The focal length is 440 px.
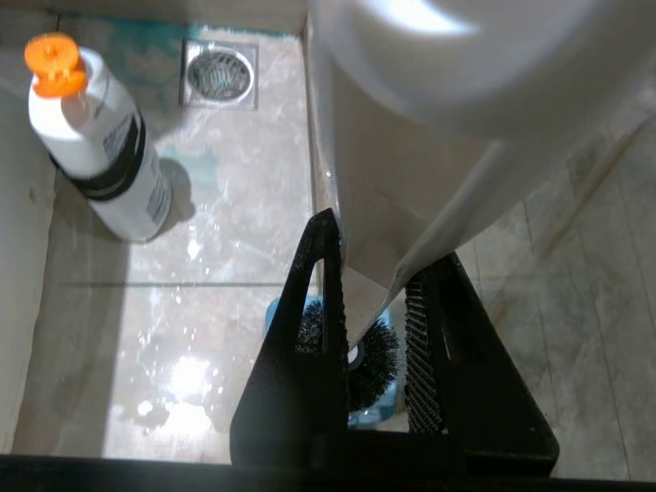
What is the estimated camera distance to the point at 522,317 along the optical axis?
55.2 centimetres

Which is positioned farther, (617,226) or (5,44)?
(617,226)

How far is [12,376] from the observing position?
16.78 inches

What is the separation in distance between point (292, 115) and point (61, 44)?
0.342 metres

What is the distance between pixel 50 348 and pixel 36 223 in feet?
0.444

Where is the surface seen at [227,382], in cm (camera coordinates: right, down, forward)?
(-11.2, 15.0, 48.5)

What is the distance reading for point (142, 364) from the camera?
1.567ft

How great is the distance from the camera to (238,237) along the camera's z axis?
53.3cm

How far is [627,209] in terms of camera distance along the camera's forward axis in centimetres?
62.0

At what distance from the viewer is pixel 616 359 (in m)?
0.554

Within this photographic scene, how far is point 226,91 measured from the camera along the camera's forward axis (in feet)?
1.921

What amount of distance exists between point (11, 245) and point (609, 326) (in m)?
0.698

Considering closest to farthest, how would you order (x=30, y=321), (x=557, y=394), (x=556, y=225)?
(x=30, y=321)
(x=557, y=394)
(x=556, y=225)

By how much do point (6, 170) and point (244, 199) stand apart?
24.4 cm

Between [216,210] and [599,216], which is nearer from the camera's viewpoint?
[216,210]

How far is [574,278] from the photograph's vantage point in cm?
57.7

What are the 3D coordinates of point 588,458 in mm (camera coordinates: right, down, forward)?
(304, 248, 505)

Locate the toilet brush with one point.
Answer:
(378, 354)
